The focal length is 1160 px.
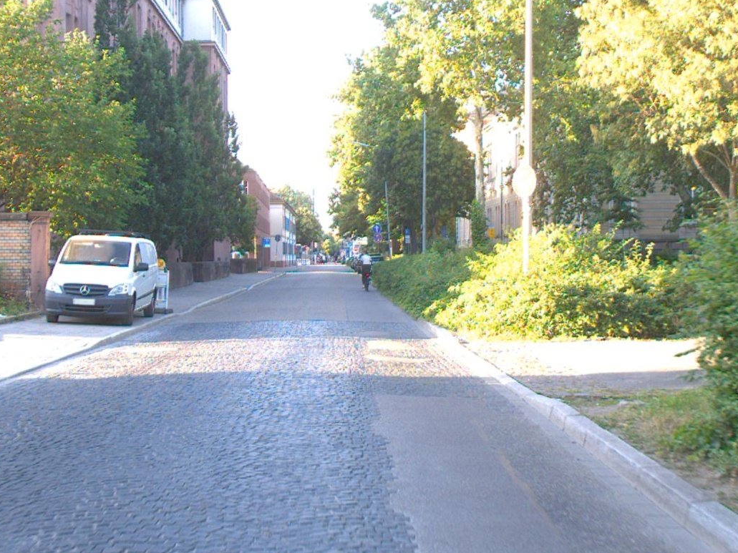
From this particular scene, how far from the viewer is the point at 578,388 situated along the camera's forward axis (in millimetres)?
12826

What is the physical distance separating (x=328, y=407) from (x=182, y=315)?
1868cm

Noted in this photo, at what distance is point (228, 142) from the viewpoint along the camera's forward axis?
226 ft

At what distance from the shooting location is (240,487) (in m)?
7.28

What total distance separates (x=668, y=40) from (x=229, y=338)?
46.4 ft

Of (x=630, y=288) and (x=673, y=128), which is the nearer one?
(x=630, y=288)

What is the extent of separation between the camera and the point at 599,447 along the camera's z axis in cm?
907

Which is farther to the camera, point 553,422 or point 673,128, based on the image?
point 673,128

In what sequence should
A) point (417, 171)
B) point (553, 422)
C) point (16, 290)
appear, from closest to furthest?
point (553, 422), point (16, 290), point (417, 171)

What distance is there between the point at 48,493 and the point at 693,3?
2331 centimetres

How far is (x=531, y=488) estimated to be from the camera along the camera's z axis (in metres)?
7.46

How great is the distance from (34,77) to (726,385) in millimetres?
21726

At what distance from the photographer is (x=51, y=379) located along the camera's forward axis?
14.4 metres

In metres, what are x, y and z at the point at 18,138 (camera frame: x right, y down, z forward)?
(-8.39, -3.14, 27.46)

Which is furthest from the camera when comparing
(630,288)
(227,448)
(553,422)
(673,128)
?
(673,128)

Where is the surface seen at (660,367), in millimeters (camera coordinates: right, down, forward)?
(3598, 1070, 14366)

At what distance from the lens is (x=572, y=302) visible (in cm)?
2085

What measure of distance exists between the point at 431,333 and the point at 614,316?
3538 mm

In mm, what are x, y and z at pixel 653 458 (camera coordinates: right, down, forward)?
(1922, 1171, 7868)

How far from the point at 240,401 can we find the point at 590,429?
3.59 metres

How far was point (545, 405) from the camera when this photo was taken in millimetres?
11366

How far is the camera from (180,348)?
1891cm

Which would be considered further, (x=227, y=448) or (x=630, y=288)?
(x=630, y=288)
